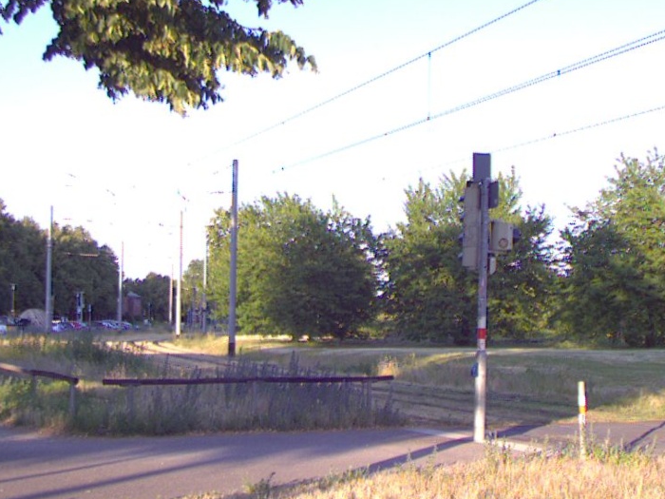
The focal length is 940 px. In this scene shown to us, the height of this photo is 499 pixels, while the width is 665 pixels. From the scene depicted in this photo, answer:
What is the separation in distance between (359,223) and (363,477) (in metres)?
42.7

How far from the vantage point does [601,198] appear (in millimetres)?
51945

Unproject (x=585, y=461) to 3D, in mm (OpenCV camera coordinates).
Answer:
(2598, 2092, 9587)

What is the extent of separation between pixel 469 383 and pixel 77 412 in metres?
14.2

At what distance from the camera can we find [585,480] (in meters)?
8.11

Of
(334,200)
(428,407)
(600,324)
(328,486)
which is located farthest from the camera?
(334,200)

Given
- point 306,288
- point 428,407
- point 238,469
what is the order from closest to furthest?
point 238,469, point 428,407, point 306,288

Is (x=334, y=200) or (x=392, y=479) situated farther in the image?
(x=334, y=200)

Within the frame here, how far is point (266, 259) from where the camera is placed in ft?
177

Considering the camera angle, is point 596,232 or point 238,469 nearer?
point 238,469

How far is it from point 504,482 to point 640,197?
4190 centimetres

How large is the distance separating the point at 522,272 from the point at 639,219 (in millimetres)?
6633

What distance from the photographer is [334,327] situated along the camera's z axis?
53.3m

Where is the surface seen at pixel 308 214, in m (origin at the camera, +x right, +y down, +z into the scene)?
(-1.35, -1.78, 51.87)

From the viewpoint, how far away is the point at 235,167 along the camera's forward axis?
1727 inches

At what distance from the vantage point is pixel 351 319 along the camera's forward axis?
56.7 metres

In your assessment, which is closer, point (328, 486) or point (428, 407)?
point (328, 486)

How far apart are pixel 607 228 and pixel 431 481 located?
41598 millimetres

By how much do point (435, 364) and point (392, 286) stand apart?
21168mm

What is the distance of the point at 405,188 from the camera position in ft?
180

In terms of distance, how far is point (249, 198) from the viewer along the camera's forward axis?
5416 centimetres

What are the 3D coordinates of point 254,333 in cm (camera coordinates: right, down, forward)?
(-466, 474, 5531)

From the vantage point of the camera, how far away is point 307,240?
5222 centimetres
